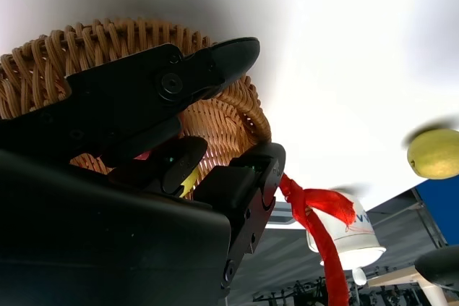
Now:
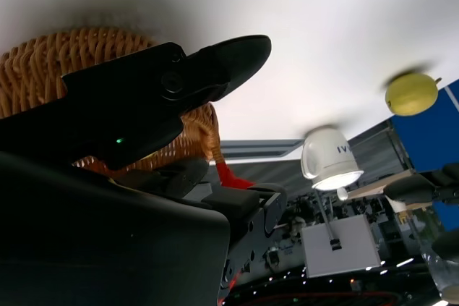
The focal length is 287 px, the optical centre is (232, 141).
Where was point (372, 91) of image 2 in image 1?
[392, 151]
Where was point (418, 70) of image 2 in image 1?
[446, 126]
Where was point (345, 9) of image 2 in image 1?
[348, 39]
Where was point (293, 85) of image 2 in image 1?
[295, 133]
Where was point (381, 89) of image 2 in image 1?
[402, 146]
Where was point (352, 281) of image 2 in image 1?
out of view
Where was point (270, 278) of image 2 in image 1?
out of view
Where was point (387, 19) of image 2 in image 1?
[401, 56]
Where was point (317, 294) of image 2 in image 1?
out of view
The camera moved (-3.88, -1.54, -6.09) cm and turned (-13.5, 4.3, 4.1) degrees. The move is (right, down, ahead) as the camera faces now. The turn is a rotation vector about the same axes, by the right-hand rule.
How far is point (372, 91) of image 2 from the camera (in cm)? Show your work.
Same point in image 1: (392, 151)
Lens distortion: small
Corrected for the turn = (392, 151) rotated by (13.5, -4.3, -4.1) degrees = (366, 73)
Disparity in y = 73 − 91 = -18 px
Pixels from centre = 73 − 141 = -68 px
Depth = (focal length × move down − pixels from centre × move ahead) ÷ disparity = (287 × (-1.54) − (-68) × (-6.09)) ÷ (-18) = (-441.98 − 414.12) ÷ (-18) = -856.1 ÷ (-18) = 47.6 cm
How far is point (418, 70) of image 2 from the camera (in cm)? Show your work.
Same point in image 1: (446, 126)
Lens distortion: too large to triangulate
Depth by eye ≈ 44.2 cm
